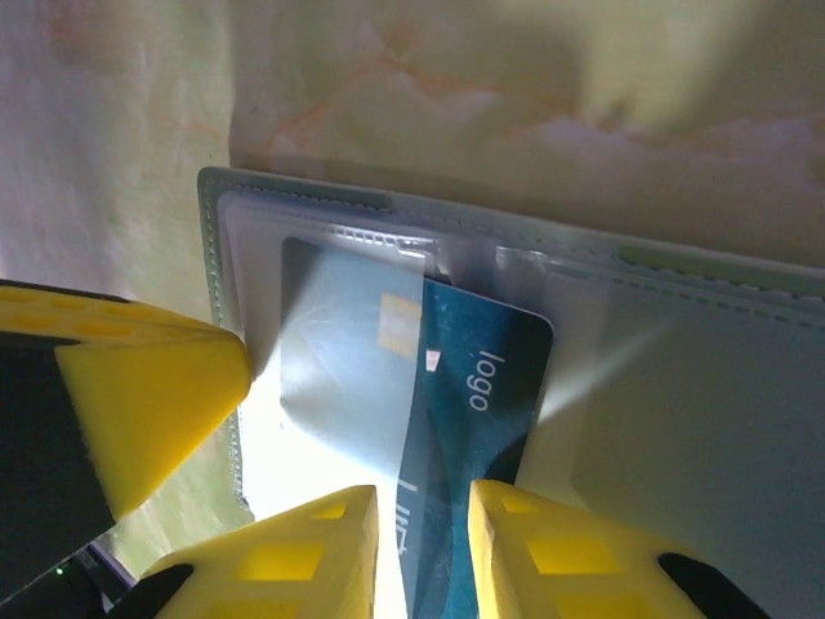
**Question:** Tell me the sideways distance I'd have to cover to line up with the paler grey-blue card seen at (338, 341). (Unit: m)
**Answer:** left 0.018 meters

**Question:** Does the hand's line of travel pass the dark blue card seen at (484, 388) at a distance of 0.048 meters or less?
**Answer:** yes

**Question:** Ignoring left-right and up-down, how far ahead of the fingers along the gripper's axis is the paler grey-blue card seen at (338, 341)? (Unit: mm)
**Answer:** 25 millimeters

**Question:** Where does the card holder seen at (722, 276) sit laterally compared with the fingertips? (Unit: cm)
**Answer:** right 3.9 centimeters

